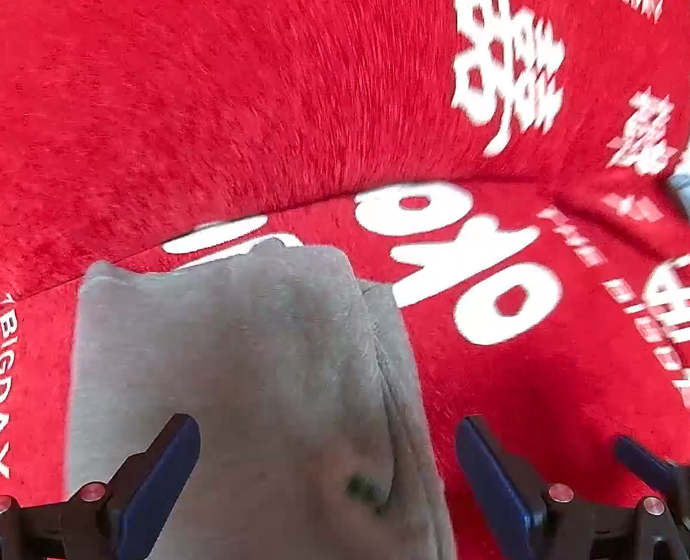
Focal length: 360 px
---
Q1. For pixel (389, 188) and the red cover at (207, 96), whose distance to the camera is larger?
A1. Pixel (389, 188)

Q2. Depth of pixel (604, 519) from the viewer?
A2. 5.3 centimeters

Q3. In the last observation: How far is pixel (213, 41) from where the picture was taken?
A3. 20.8 centimeters

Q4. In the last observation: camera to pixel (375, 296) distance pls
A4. 23.4 centimeters

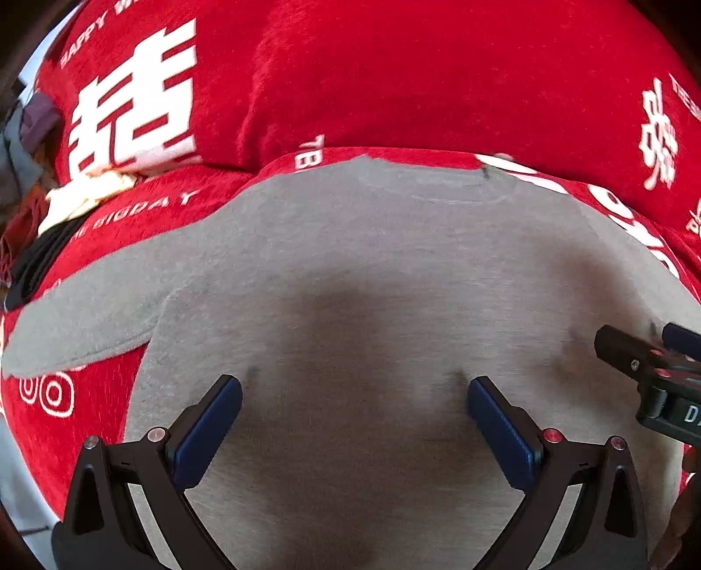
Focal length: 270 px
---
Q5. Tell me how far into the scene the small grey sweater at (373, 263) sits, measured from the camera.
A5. 16.4 centimeters

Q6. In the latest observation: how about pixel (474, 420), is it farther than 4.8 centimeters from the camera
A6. Yes

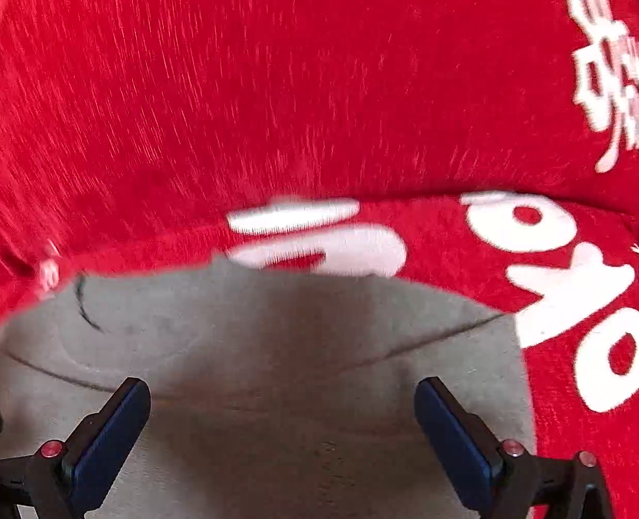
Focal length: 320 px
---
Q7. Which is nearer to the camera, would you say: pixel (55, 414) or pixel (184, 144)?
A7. Pixel (55, 414)

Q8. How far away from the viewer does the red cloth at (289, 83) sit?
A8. 16.7 centimeters

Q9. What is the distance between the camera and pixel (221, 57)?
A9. 15.2 centimeters

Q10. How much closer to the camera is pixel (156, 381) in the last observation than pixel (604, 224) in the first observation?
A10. 19.8 centimeters

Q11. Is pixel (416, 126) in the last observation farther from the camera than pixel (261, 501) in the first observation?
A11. Yes

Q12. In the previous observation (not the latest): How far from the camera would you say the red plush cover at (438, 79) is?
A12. 20.3 centimeters

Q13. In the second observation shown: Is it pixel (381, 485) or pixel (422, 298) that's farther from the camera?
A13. Pixel (422, 298)

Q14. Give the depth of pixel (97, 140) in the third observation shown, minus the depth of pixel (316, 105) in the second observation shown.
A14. -7.5 centimeters

